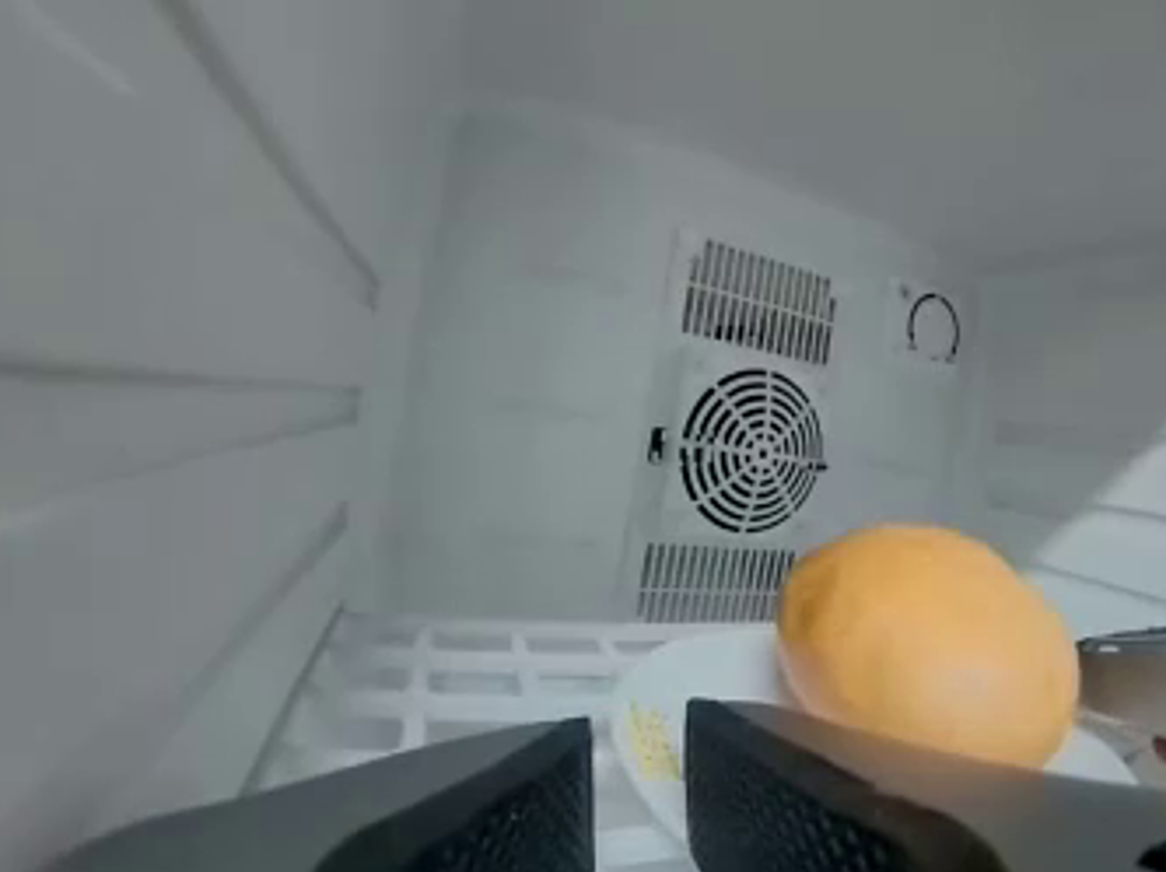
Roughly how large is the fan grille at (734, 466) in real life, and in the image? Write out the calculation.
Physical size ~ 7.7 cm
Edge pixels: (695, 506), (804, 397)
Size in pixels = sqrt((804 - 695)**2 + (506 - 397)**2) = 154 px
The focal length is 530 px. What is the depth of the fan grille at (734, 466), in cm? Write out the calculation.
Depth = focal length * physical size / size in pixels = 530 * 7.7 / 154 = 26.5 cm
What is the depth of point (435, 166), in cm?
19.0
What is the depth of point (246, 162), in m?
0.061
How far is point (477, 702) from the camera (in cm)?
14.5
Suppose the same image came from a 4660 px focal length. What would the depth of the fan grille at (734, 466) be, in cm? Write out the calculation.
Depth = focal length * physical size / size in pixels = 4660 * 7.7 / 154 = 233.0 cm
